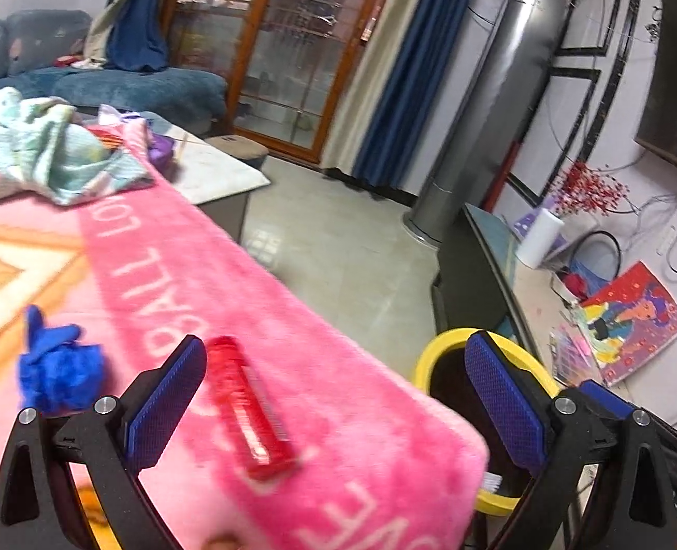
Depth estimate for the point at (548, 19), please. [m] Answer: 1.026m.
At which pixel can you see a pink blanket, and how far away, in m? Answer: (281, 337), 0.254m
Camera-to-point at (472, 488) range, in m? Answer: 0.189m.
